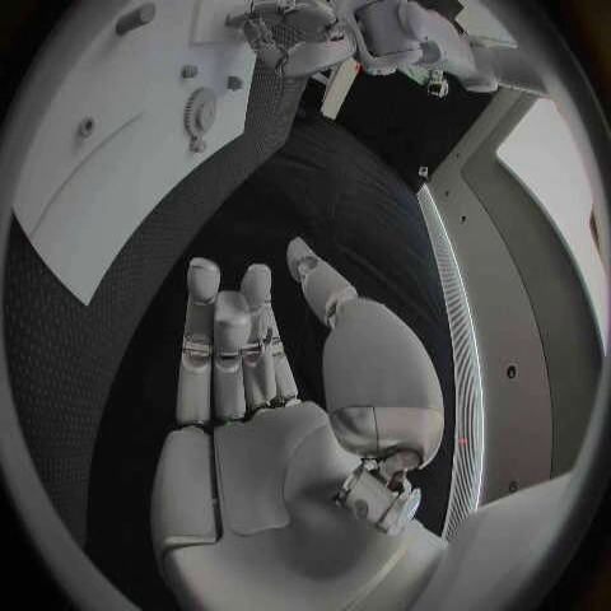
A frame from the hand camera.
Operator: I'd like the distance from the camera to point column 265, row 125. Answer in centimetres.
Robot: Approximately 35.1 cm
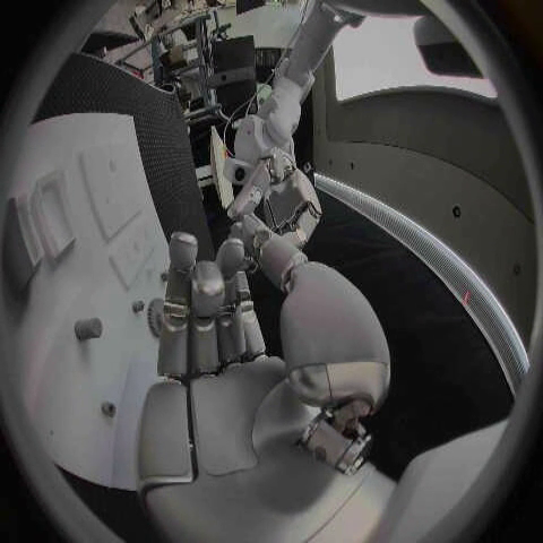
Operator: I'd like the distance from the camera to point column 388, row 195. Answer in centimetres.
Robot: Approximately 106.5 cm
